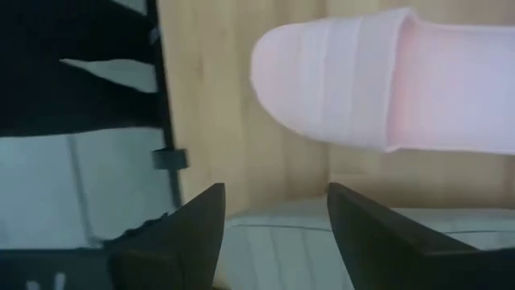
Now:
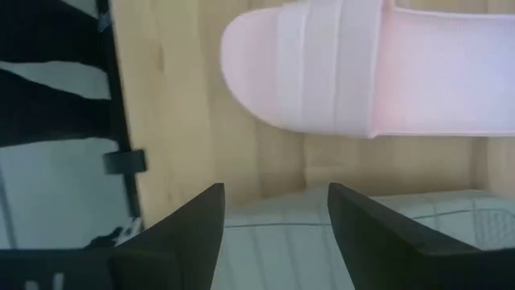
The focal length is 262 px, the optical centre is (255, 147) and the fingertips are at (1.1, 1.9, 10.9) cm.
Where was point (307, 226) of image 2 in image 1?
[321, 231]
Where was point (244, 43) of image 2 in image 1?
[272, 57]
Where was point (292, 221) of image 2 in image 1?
[308, 224]
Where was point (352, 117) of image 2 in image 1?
[368, 130]
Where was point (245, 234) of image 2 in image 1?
[265, 234]
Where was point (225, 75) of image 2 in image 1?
[254, 86]
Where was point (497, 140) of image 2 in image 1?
out of view
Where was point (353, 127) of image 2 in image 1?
[369, 140]
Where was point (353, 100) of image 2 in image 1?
[369, 116]
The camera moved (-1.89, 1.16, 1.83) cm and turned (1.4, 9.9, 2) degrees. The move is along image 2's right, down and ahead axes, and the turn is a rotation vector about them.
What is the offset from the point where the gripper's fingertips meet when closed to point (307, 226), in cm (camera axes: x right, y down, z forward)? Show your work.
Same point in image 1: (321, 231)
Lens distortion: small
With the camera's turn undone = (321, 231) rotated by (-1.4, -9.9, -2) degrees = (278, 234)
Disparity in x = 278 - 307 = -29 px
Pixels from centre = 278 - 255 = 23 px
Depth = (focal length · move right - pixels from centre · move ahead) / disparity = (262 · (-1.89) - 23 · 1.83) / (-29) = (-495.18 - 42.09) / (-29) = -537.27 / (-29) = 18.5 cm
Right of the camera = (x - centre x) · depth / focal length = (307 - 255) · 18.5 / 262 = 3.7 cm
Down from the camera = (y - centre y) · depth / focal length = (226 - 147) · 18.5 / 262 = 5.6 cm
Offset = (right, down, depth) - fingertips = (3.7, 5.6, 18.5) - (1.1, 1.9, 10.9) = (2.6, 3.7, 7.6) cm
Between the fingers? no
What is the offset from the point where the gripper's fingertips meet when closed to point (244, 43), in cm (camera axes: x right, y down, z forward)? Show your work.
Same point in image 1: (272, 57)
Lens distortion: small
With the camera's turn undone = (272, 57) rotated by (-1.4, -9.9, -2) degrees = (224, 64)
Disparity in y = 64 - 43 = 21 px
Pixels from centre = 64 - 147 = -83 px
Depth = (focal length · move down - pixels from centre · move ahead) / disparity = (262 · 1.16 - (-83) · 1.83) / 21 = (303.92 - (-151.89)) / 21 = 455.81 / 21 = 21.7 cm
Right of the camera = (x - centre x) · depth / focal length = (244 - 255) · 21.7 / 262 = -0.9 cm
Down from the camera = (y - centre y) · depth / focal length = (43 - 147) · 21.7 / 262 = -8.6 cm
Offset = (right, down, depth) - fingertips = (-0.9, -8.6, 21.7) - (1.1, 1.9, 10.9) = (-2.0, -10.5, 10.8) cm
Between the fingers? no
